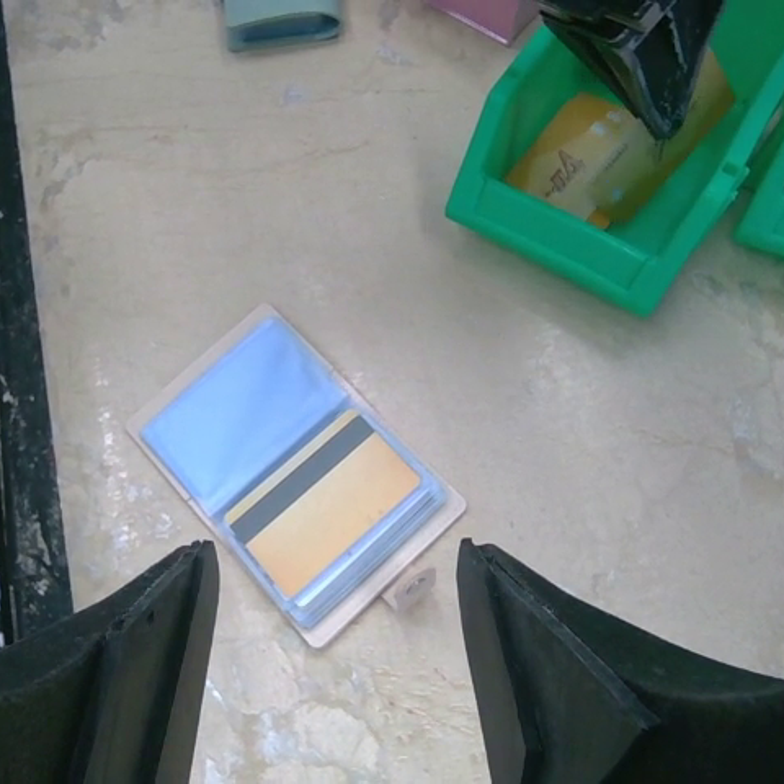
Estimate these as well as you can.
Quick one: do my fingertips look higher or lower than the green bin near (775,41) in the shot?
lower

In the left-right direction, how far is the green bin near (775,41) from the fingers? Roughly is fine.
23 centimetres right

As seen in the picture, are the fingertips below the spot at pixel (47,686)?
no

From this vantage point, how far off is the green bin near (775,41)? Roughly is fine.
roughly 37 centimetres

